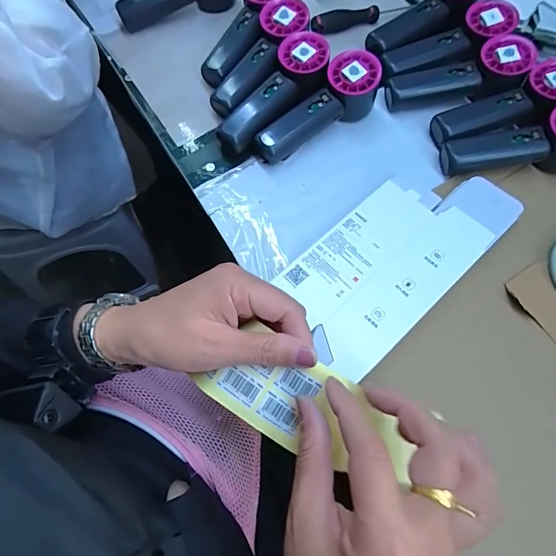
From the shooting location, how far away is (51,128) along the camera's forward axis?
0.447 m

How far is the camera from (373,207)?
0.392 meters

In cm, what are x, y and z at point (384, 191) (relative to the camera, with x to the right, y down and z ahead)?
(11.1, -9.0, 39.9)

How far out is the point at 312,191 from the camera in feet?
1.399

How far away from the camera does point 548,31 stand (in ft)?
1.489

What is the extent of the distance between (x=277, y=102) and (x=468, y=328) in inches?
12.26

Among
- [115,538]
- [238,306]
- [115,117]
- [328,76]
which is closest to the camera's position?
[115,538]

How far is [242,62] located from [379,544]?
1.534ft

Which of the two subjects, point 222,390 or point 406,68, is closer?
point 222,390

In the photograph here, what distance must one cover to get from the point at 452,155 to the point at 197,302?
1.048ft

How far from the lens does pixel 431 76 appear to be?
44.1 cm

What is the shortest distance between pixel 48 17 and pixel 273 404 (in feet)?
1.528

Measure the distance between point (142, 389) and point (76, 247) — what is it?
1.689ft

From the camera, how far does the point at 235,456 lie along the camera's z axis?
1.152ft

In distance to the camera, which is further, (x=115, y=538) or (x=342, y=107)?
(x=342, y=107)

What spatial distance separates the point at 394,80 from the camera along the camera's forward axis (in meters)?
0.444

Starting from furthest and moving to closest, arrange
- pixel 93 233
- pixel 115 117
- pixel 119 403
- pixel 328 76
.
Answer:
1. pixel 93 233
2. pixel 115 117
3. pixel 328 76
4. pixel 119 403

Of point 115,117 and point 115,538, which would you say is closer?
point 115,538

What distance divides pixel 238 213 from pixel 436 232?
0.670 ft

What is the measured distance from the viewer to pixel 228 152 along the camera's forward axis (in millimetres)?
430

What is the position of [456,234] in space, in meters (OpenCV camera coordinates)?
(0.175, -0.043, 0.375)

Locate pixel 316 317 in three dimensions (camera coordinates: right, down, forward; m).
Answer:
(0.035, 0.036, 0.348)

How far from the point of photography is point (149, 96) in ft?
1.523
